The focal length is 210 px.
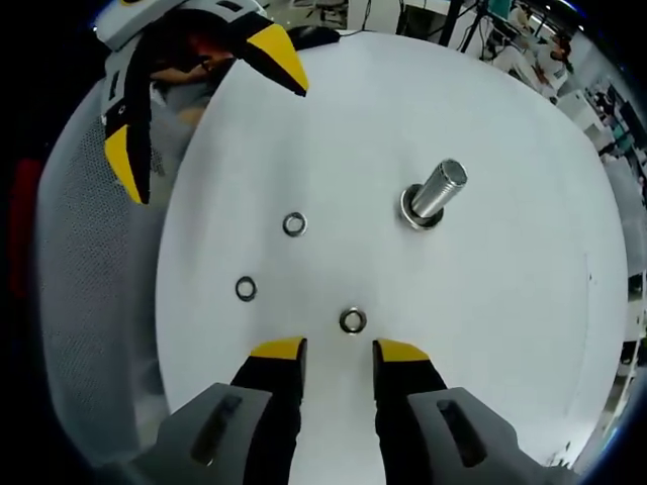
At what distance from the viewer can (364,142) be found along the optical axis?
17.8 centimetres

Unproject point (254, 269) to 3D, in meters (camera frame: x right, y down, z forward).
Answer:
(-0.058, 0.017, 0.155)

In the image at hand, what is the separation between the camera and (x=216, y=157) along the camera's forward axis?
181mm

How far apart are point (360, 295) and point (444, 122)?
206 millimetres

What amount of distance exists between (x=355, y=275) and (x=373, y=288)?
0.053 feet

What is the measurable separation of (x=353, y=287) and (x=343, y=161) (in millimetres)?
105

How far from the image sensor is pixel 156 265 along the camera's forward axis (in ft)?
0.55

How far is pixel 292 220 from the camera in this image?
0.16m

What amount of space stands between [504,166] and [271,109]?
0.893 ft

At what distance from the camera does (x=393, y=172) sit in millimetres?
170

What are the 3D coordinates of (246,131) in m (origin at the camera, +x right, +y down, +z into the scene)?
(-0.088, -0.119, 0.186)

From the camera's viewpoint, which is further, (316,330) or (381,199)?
(381,199)

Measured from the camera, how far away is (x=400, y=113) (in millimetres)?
187

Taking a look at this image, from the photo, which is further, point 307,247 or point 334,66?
point 334,66

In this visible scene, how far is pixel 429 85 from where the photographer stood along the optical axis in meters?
0.20

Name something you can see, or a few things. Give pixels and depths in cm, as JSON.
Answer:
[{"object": "small silver metal washer", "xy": [351, 320], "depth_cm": 14.5}, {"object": "white table", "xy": [403, 91], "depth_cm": 19.7}]

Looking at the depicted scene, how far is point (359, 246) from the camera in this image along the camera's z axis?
0.16 meters
